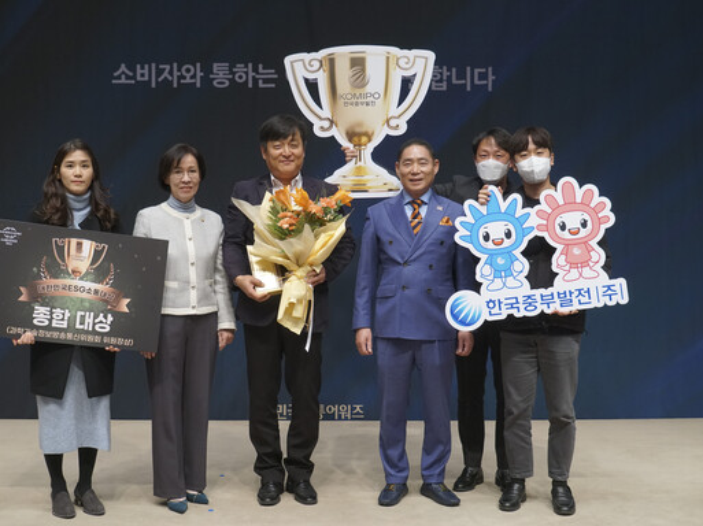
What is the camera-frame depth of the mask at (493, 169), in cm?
429.0
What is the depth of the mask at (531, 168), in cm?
390.0
